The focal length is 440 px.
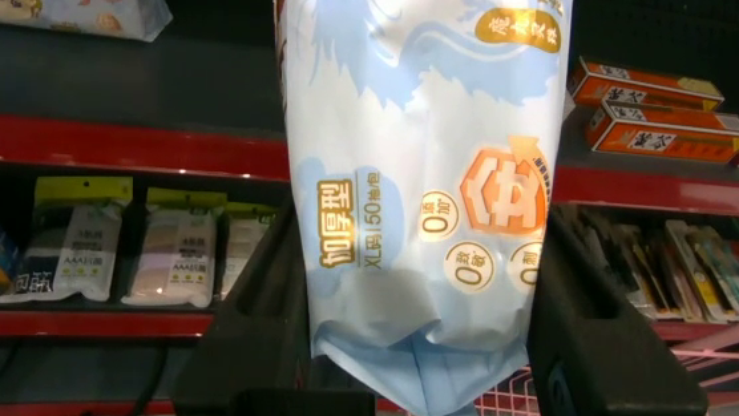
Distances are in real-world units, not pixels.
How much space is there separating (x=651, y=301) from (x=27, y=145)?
3.393ft

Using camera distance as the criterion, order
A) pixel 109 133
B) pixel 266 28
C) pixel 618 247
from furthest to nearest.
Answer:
pixel 618 247 > pixel 266 28 > pixel 109 133

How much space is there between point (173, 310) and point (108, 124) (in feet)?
1.349

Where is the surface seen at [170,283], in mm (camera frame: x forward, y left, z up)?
(703, 320, -122)

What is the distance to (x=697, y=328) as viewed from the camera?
2.919 ft

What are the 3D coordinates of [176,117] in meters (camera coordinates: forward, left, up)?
(0.394, 0.175, 0.082)

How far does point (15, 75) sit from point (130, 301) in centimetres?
39.8

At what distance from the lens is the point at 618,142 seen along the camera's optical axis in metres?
0.464

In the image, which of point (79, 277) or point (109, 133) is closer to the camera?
point (109, 133)

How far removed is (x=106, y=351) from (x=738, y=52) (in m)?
1.336

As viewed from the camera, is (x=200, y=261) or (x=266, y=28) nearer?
(x=266, y=28)

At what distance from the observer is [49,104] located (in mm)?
376

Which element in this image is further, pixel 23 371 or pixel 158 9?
pixel 23 371

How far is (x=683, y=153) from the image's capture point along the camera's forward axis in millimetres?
489

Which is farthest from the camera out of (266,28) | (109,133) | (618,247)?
(618,247)

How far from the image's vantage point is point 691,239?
1.020 metres

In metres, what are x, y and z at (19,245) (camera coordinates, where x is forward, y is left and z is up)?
(0.716, 0.573, -0.061)

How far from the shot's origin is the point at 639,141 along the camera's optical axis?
1.529 feet

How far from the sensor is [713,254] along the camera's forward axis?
1.011 m

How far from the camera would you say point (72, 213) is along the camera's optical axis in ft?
2.397

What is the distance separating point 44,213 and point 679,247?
1.278m

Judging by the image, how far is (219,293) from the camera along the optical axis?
729 mm

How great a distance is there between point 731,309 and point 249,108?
1074 millimetres
